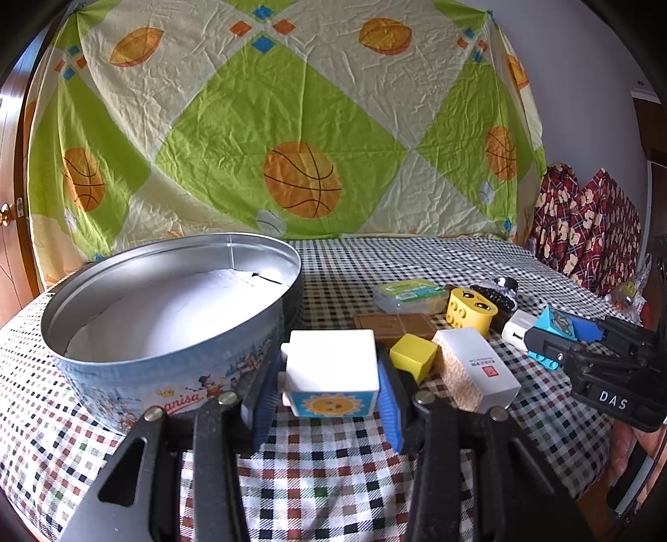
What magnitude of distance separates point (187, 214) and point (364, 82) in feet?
1.52

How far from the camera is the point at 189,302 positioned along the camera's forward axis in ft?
0.87

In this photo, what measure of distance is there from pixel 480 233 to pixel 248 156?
60.0 cm

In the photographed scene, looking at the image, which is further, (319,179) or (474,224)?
(474,224)

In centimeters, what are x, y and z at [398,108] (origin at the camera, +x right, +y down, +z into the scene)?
(15.6, -38.0, 43.6)

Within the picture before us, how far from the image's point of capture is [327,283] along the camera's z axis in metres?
0.34

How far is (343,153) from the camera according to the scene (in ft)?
1.51

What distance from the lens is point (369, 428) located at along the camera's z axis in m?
0.14

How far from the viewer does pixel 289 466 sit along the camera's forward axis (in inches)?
4.45

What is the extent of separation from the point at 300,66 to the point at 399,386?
548 mm

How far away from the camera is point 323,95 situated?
1.312 ft

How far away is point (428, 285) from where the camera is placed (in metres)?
0.28

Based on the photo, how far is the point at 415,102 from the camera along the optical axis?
1.426 ft

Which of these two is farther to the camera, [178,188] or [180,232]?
[180,232]

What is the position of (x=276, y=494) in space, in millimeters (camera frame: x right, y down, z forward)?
(-26, 108, 97)

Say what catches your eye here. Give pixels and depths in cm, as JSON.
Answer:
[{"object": "checked table", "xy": [334, 467], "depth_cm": 11.4}, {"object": "round tin", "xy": [167, 359], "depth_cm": 10.0}]

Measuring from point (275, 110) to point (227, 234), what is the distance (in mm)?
278

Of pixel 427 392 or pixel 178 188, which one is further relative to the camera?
pixel 178 188
